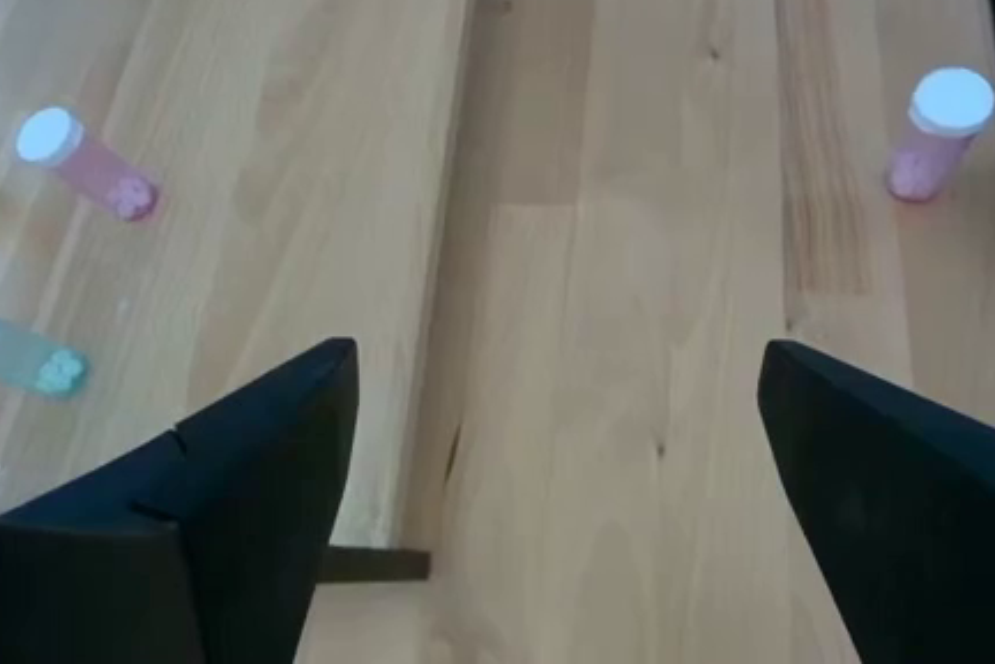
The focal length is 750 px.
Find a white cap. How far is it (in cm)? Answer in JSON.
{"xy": [954, 100], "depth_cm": 27.2}
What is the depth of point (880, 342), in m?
0.30
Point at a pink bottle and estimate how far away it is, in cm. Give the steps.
Pixel: (54, 144)
Opposite edges: (26, 123), (156, 201)
Apparent size = √((156 - 26)² + (201 - 123)²) = 152 px
True size ≈ 6.6 cm
Distance from the camera = focal length × true size / apparent size = 750 × 6.6 / 152 = 32.6 cm
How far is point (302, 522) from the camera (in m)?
0.09
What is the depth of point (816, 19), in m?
0.37
